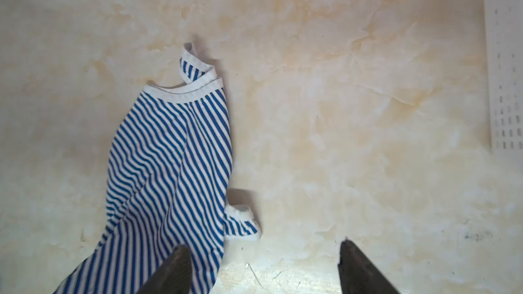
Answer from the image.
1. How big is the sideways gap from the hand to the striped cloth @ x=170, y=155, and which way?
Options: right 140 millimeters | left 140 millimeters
left 140 millimeters
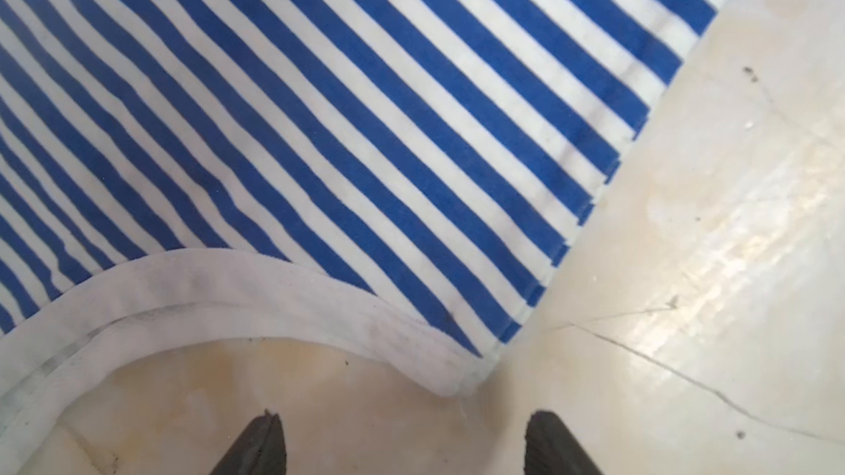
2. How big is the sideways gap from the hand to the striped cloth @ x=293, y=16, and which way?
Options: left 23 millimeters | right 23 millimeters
left 23 millimeters
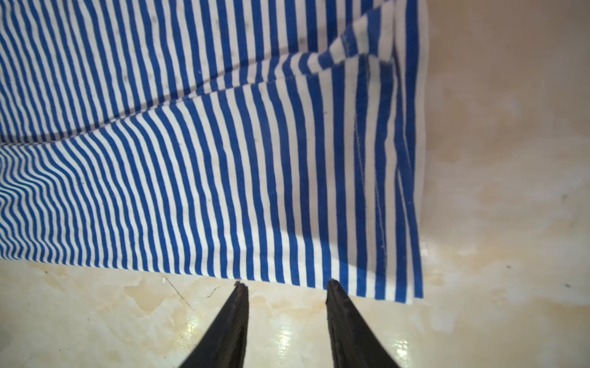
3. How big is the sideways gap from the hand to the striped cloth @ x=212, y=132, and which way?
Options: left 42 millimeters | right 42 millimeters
left 42 millimeters
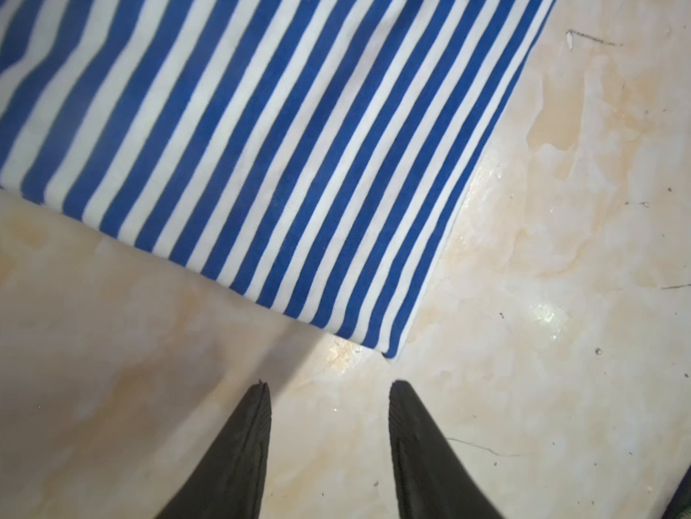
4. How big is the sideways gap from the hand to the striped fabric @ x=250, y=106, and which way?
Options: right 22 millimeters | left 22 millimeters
left 22 millimeters
